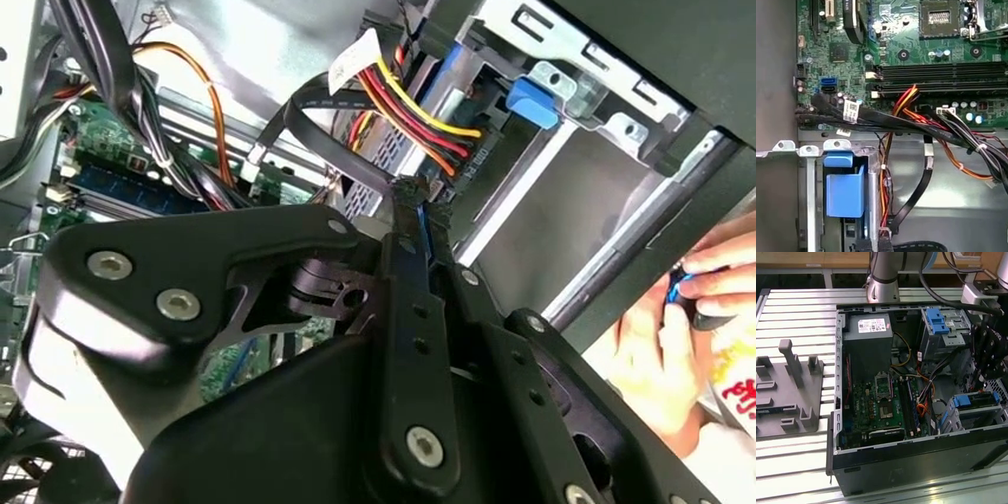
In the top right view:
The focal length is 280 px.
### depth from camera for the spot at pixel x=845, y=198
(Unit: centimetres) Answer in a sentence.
The spot at pixel x=845, y=198 lies at roughly 17 centimetres from the camera.

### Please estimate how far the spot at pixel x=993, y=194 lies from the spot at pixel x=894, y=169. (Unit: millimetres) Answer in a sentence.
The real-world distance between the spot at pixel x=993, y=194 and the spot at pixel x=894, y=169 is approximately 112 millimetres.

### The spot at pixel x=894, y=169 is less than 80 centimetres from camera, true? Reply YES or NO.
YES

